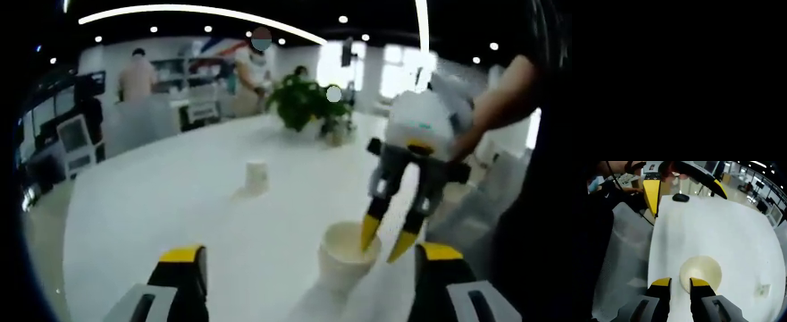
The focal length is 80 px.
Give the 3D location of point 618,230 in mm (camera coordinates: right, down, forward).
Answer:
(-172, -32, 171)

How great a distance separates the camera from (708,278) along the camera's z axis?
12.0 cm

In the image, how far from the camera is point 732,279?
0.197 m

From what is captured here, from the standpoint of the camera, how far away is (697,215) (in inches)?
13.43

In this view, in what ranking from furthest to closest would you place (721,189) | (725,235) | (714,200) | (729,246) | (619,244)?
(714,200)
(725,235)
(729,246)
(619,244)
(721,189)

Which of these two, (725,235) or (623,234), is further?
(725,235)

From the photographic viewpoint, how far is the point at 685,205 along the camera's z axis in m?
0.379

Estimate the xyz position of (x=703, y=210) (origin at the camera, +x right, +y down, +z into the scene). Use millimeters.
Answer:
(121, -160, 363)

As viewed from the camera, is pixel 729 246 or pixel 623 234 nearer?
pixel 623 234

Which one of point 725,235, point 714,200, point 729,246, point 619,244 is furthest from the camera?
point 714,200

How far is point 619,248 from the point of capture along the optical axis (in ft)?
0.551

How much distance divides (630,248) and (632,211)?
12.4cm

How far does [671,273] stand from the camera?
0.705ft

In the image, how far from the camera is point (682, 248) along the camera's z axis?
0.256 m

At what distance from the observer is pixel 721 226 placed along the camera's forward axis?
31.0 cm

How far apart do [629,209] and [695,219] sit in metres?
0.262

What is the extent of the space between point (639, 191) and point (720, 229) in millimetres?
956

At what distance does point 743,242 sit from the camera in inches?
10.67

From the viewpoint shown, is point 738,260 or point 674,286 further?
point 738,260

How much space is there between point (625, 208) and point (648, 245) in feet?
0.531

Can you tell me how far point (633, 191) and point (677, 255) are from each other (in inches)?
39.17

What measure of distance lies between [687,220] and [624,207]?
25.0 cm

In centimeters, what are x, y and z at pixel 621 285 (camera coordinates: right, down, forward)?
(-16.0, 12.1, 14.4)
